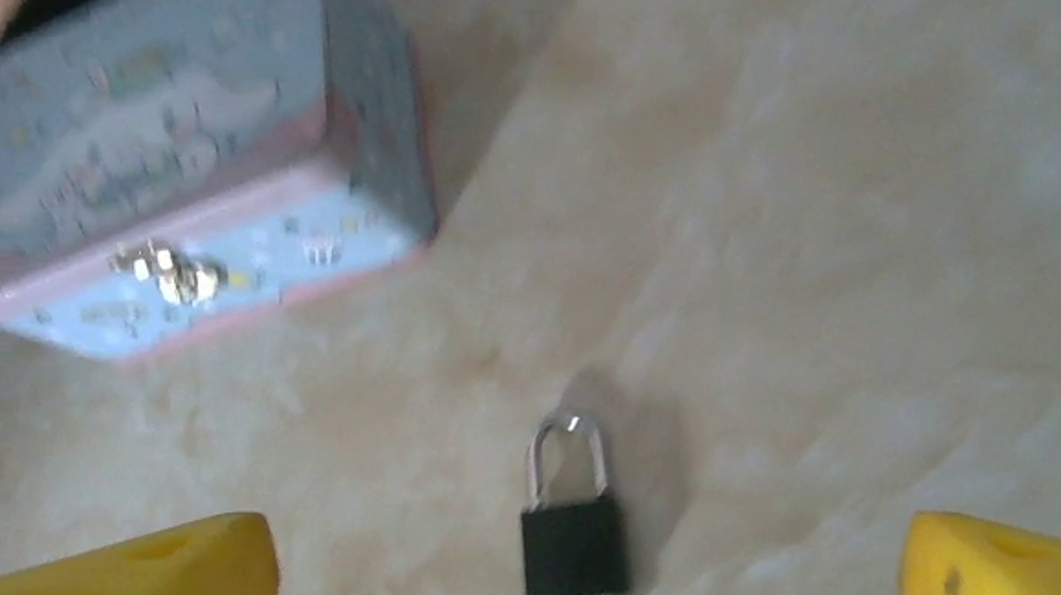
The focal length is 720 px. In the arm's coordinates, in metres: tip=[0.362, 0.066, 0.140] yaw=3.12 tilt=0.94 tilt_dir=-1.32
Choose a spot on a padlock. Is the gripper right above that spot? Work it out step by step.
Padlock: pixel (574, 540)
Where the gripper would land: (756, 571)
Offset right in the picture ≈ -0.050 m
Offset up in the picture ≈ 0.009 m
Picture right, in the arm's axes = (cos(yaw), sin(yaw)) = (cos(3.12), sin(3.12)) = (-1.000, 0.022)
Picture up, in the arm's axes = (-sin(yaw), cos(yaw)) = (-0.022, -1.000)
Move = offset right × picture right + offset up × picture up = -0.050 × (-1.000, 0.022) + 0.009 × (-0.022, -1.000) = (0.050, -0.010) m
Target = tip + move = (0.362, 0.066) + (0.050, -0.010) = (0.412, 0.056) m
Distance to move = √(0.050² + (-0.010)²) = 0.051 m
Lined up (within 0.02 m)? 0.051 ≥ 0.02, so no
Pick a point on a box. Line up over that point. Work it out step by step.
Box: pixel (211, 152)
Where the gripper would land: (756, 571)
Offset right in the picture ≈ -0.155 m
Offset up in the picture ≈ 0.131 m
Picture right, in the arm's axes = (cos(yaw), sin(yaw)) = (cos(3.12), sin(3.12)) = (-1.000, 0.022)
Picture up, in the arm's axes = (-sin(yaw), cos(yaw)) = (-0.022, -1.000)
Move = offset right × picture right + offset up × picture up = -0.155 × (-1.000, 0.022) + 0.131 × (-0.022, -1.000) = (0.152, -0.134) m
Target = tip + move = (0.362, 0.066) + (0.152, -0.134) = (0.514, -0.068) m
Distance to move = √(0.152² + (-0.134)²) = 0.203 m
Already lined up (within 0.02 m)? 0.203 ≥ 0.02, so no
